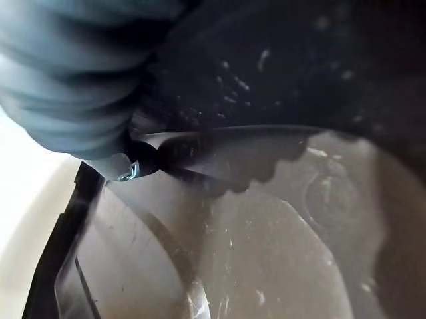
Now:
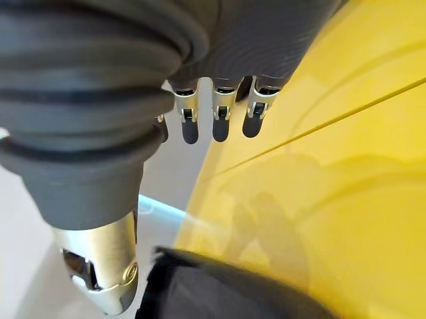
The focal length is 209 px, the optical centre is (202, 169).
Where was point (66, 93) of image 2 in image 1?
moved
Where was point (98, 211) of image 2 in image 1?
moved
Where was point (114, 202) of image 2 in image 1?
on the gripper
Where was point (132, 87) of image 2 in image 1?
on the gripper
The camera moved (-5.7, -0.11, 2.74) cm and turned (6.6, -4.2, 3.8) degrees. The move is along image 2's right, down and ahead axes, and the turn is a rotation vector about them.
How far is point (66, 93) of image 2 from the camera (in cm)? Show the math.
Match in image 1: it moved, so can't triangulate
Depth ≈ 4.3 cm
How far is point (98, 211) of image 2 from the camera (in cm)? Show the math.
Match in image 1: it moved, so can't triangulate
Depth ≈ 6.5 cm
